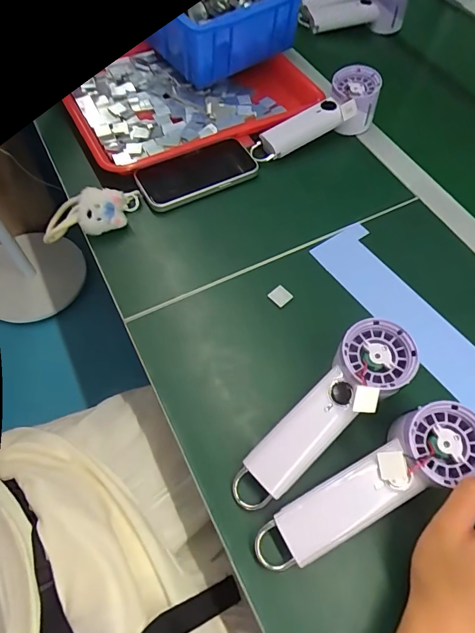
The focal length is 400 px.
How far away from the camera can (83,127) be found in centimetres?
49.5

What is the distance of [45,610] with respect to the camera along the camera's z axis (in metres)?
0.320

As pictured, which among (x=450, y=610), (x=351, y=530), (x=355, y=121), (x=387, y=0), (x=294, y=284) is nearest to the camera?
(x=450, y=610)

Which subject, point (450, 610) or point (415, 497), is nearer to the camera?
point (450, 610)

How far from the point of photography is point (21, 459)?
16.44 inches

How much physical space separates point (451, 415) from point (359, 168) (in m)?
0.336

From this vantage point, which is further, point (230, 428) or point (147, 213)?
point (147, 213)

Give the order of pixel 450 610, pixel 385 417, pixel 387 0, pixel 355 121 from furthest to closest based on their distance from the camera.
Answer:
1. pixel 387 0
2. pixel 355 121
3. pixel 385 417
4. pixel 450 610

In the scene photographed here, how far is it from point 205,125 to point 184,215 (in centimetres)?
13.1

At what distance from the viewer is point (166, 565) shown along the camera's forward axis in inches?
15.54

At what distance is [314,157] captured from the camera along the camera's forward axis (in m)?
0.511

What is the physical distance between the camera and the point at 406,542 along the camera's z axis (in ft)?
0.997

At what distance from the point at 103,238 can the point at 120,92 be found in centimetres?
24.2

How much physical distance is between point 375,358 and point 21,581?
33.9 cm

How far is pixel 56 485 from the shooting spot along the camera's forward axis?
0.384m

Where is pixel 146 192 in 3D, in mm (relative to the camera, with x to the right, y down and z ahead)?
(-108, -148, 471)

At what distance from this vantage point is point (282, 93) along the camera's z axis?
0.534 metres

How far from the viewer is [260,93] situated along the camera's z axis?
53.5 cm

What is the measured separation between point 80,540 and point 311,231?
395 millimetres

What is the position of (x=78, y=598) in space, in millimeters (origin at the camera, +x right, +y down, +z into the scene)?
(-137, 242, 339)

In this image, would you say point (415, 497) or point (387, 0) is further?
point (387, 0)

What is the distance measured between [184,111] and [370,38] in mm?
385

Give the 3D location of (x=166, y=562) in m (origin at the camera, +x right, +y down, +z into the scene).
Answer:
(-0.071, 0.247, 0.396)
